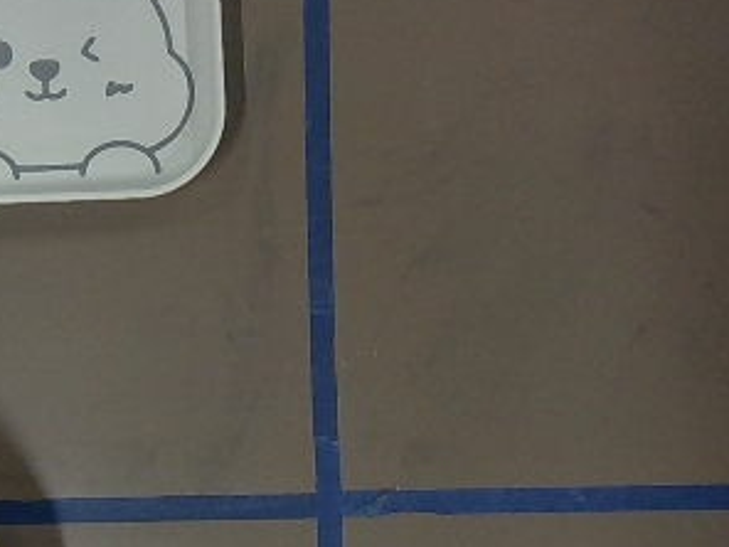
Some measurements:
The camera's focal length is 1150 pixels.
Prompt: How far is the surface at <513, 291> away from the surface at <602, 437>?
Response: It's about 6.7 centimeters.

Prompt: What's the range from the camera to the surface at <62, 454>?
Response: I'd estimate 44.4 centimeters.

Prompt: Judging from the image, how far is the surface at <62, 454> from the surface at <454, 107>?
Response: Around 20.7 centimeters.

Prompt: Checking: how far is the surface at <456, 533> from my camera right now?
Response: Around 45.3 centimeters.

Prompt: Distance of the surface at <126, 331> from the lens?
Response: It's roughly 44.8 centimeters from the lens.

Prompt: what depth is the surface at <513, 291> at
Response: The surface at <513, 291> sits about 45.9 centimeters away.

